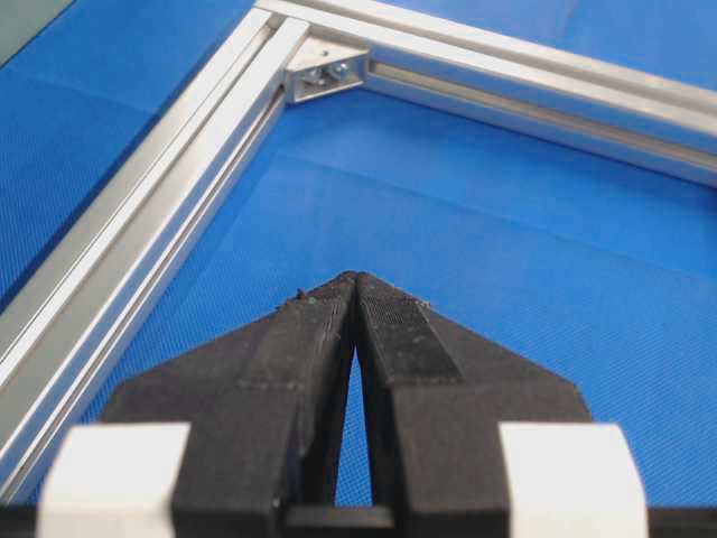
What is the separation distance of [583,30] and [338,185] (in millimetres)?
185

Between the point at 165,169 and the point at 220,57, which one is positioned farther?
the point at 220,57

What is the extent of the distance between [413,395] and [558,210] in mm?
247

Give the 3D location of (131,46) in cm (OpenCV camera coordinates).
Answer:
(-10.6, -10.8, 35.3)

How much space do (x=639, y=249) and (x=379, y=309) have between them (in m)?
0.211

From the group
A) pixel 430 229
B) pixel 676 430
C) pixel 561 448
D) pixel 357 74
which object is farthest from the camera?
pixel 357 74

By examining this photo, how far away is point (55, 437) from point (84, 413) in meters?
0.016

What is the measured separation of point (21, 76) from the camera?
333 mm

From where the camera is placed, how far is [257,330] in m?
0.106

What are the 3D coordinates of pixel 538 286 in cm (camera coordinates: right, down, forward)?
(7.5, 0.9, 27.9)

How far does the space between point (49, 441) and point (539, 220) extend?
0.671 ft

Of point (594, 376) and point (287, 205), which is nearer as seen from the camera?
point (594, 376)

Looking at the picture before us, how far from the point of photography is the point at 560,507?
63 mm

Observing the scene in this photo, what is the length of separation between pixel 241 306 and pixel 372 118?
0.119 m

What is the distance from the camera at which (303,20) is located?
0.319 m

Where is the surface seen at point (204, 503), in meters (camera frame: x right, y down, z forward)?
(-0.013, 0.021, 0.063)

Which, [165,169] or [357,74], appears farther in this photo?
[357,74]

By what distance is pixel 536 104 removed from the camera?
1.050ft

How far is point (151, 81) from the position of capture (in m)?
0.337

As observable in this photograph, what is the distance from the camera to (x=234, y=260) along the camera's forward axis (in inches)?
10.79

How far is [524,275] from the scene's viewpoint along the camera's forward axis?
0.281 metres

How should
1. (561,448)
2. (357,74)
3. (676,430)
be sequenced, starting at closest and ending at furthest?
1. (561,448)
2. (676,430)
3. (357,74)

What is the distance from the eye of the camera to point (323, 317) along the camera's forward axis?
0.116 meters
